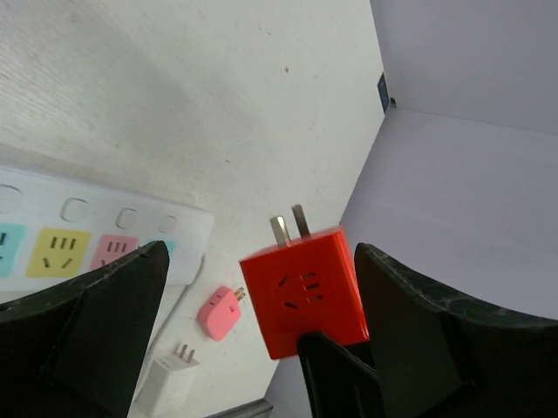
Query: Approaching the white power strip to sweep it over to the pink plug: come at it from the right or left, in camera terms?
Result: left
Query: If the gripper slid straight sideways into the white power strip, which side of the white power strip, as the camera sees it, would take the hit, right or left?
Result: right
